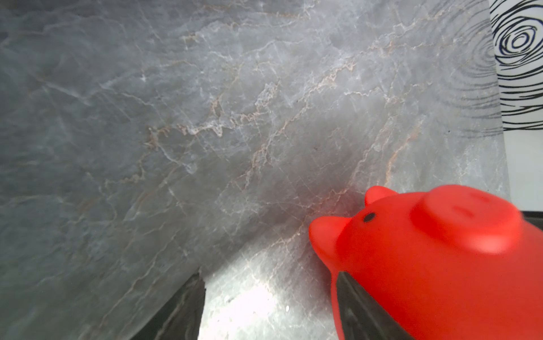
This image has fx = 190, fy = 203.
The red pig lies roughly 0.073 m from the fingertips.
